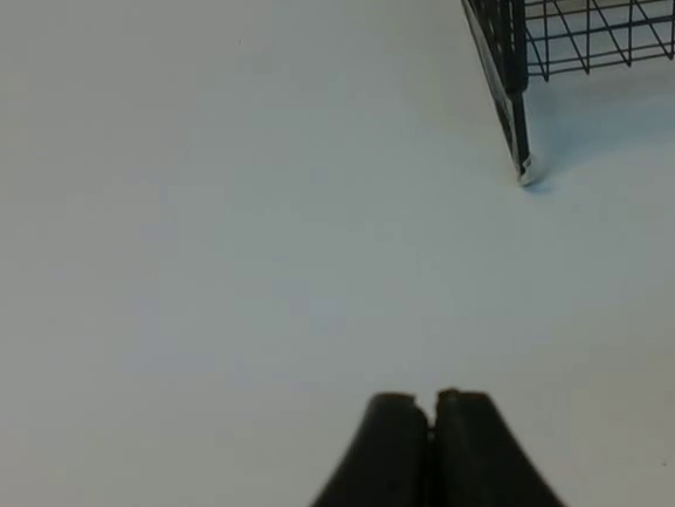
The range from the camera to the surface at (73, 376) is 33 cm.
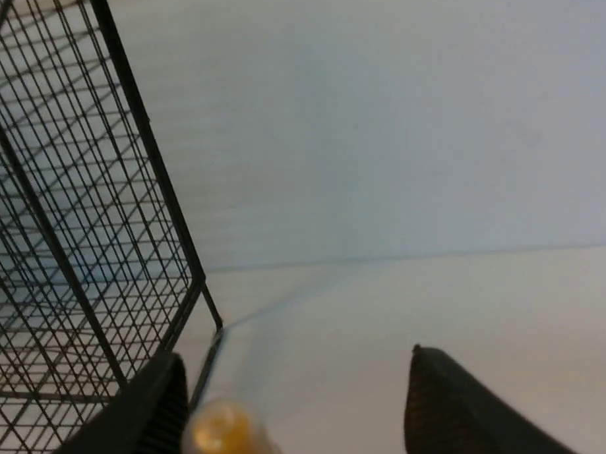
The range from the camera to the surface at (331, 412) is 30 cm.
